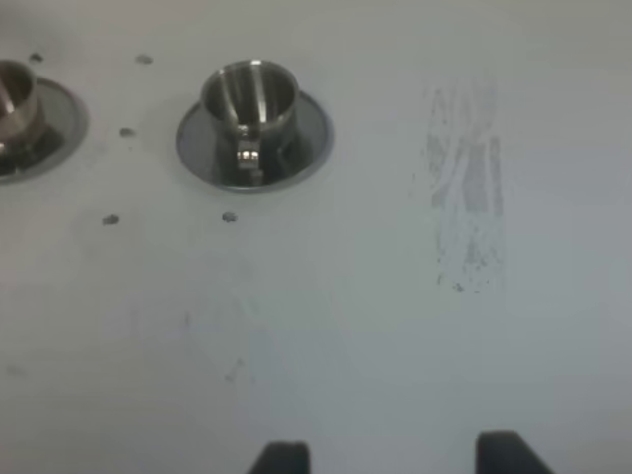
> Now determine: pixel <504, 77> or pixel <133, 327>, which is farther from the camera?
Pixel <504, 77>.
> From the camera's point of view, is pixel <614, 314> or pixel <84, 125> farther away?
Pixel <84, 125>.
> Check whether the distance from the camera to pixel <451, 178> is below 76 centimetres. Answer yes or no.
Yes.
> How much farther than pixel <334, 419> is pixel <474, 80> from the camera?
15.8 centimetres.
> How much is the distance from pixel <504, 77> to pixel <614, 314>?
19.9 centimetres.
